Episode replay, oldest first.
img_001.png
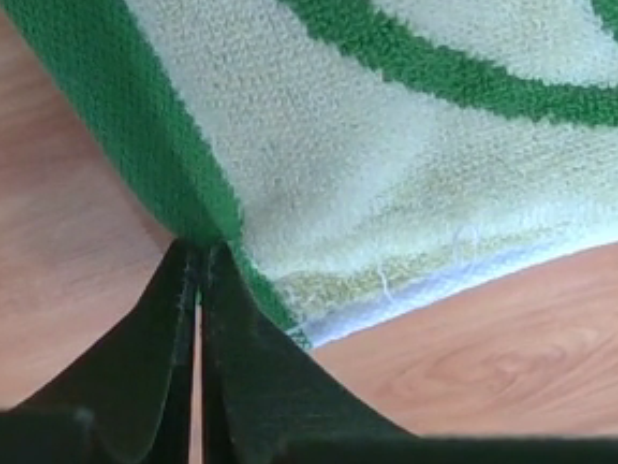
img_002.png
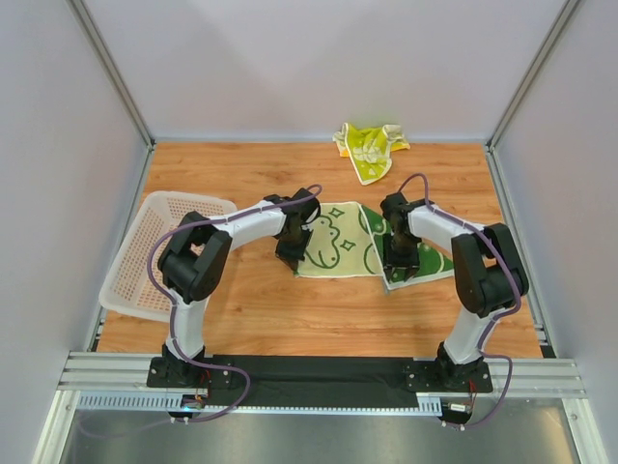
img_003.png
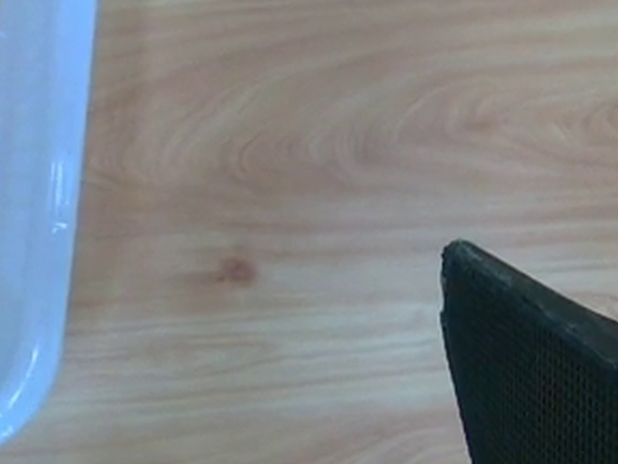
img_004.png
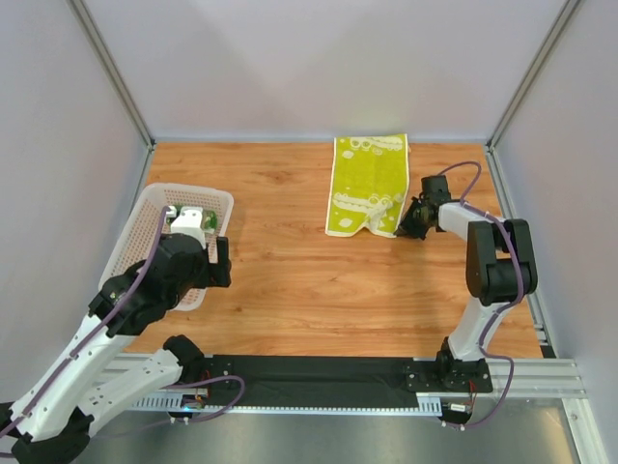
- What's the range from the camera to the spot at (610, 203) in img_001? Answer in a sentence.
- It's roughly 15.5 cm from the lens.
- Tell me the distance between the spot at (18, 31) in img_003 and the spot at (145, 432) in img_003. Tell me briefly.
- 18.2 cm
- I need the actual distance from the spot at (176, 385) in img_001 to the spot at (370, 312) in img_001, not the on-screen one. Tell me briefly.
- Around 8.2 cm.
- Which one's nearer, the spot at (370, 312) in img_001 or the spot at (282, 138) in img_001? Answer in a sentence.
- The closer one is the spot at (282, 138) in img_001.
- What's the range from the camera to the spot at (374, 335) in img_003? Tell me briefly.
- Maybe 38.3 cm.
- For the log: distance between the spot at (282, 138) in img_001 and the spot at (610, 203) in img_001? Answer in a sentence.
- It's about 6.3 cm.
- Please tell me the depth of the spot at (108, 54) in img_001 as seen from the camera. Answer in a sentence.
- It's 11.5 cm away.
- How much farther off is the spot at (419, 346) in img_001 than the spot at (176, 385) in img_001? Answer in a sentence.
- It's 9.9 cm deeper.
